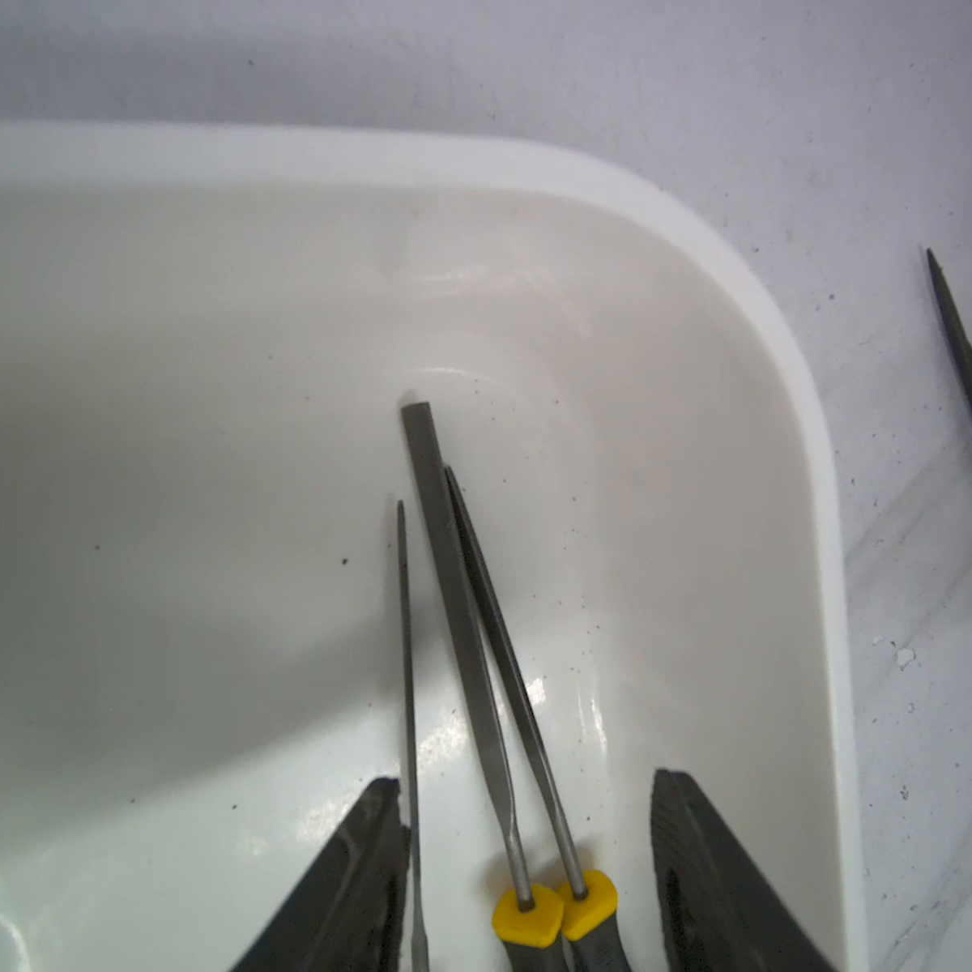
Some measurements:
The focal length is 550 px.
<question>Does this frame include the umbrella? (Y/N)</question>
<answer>N</answer>
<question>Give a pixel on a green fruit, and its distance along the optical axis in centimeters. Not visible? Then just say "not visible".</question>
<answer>not visible</answer>
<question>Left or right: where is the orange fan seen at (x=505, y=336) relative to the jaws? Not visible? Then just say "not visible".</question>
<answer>not visible</answer>
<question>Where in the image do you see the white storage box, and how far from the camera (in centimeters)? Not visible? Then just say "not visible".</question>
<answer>(x=807, y=471), 8.7 cm</answer>
